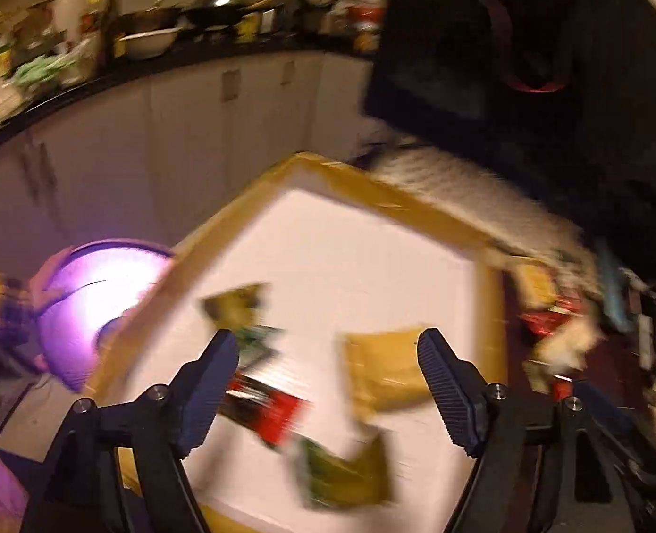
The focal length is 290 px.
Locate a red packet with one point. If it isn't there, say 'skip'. x=271, y=411
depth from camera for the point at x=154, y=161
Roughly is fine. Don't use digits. Seven hundred ninety-five millimetres.
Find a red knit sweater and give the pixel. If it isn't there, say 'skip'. skip
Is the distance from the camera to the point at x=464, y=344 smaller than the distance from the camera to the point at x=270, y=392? No.
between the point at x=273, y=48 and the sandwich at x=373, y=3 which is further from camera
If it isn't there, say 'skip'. skip
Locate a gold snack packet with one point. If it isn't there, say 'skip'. x=384, y=370
